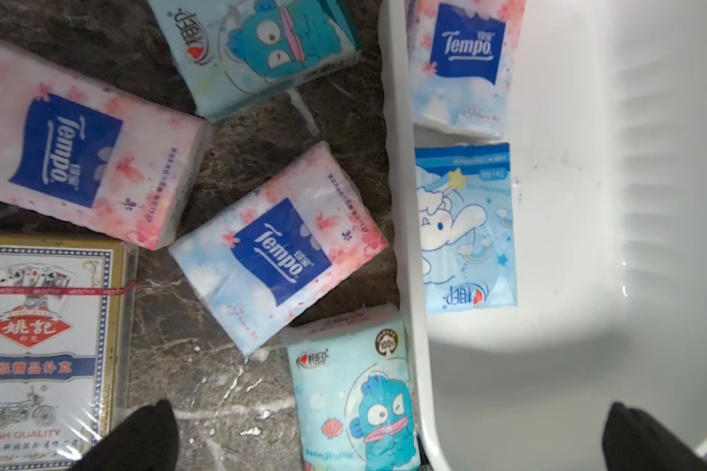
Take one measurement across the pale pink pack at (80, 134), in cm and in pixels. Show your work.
Physical size ≈ 4.9 cm
Edges: (51, 216), (100, 82)
Size in the image = √((100 - 51)² + (216 - 82)²) = 143 px
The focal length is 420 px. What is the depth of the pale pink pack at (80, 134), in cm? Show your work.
Distance from the camera = focal length · physical size / size in the image = 420 · 4.9 / 143 = 14.4 cm
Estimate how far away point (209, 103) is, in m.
0.166
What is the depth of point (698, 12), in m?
0.197
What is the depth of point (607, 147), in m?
0.246
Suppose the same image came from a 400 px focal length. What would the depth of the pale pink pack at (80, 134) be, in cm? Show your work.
Distance from the camera = focal length · physical size / size in the image = 400 · 4.9 / 143 = 13.7 cm
